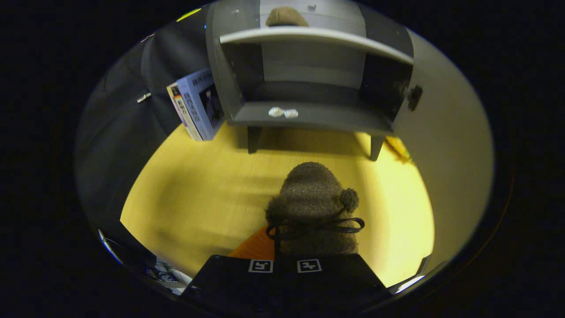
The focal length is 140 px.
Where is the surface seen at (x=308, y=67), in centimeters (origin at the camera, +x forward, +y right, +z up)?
(40.3, 8.2, 40.0)

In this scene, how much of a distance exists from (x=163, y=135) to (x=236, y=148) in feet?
1.941

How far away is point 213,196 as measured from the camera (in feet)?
0.904

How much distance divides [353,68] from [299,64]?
0.200 metres

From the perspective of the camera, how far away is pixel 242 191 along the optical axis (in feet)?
0.931

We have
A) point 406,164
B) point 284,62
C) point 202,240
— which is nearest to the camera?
point 202,240

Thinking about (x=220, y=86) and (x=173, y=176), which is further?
(x=173, y=176)

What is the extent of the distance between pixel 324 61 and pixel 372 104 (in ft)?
0.834

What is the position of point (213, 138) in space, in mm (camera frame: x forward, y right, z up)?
(417, -232, 99)

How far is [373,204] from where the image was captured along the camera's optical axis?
0.813 ft

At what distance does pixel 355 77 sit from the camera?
1.307 feet

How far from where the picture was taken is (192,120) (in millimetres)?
333

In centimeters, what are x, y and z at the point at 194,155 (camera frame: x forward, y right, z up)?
(36.5, -26.8, 3.1)

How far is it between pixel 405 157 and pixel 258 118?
0.423m

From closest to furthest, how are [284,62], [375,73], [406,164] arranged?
[375,73] < [406,164] < [284,62]

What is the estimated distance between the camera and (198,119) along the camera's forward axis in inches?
13.13

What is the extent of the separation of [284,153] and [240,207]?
182 millimetres

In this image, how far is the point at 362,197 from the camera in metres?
0.261

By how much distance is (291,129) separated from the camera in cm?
42.9

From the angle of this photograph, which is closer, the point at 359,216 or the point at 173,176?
the point at 359,216

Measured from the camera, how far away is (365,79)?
1.166 feet

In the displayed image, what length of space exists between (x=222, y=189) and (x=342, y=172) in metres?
0.269
